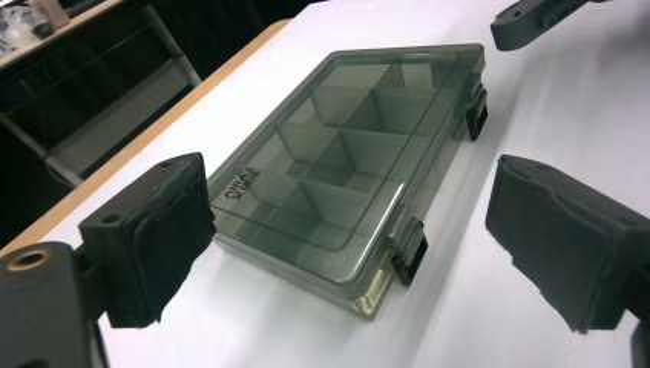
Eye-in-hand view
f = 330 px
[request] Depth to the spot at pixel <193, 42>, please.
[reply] 205.9 cm
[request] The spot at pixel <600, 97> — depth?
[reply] 22.6 cm
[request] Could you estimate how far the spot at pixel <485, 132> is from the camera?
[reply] 23.8 cm
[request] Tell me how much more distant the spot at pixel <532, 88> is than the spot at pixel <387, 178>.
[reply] 8.1 cm
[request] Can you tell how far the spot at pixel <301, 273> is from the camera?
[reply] 15.8 cm
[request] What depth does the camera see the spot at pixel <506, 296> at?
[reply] 15.7 cm
